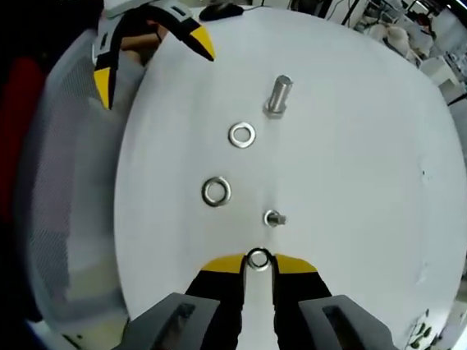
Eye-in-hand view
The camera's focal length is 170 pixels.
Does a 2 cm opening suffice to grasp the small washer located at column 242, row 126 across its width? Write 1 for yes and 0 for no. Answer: 0
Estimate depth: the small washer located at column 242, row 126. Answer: It's about 9.0 in away.
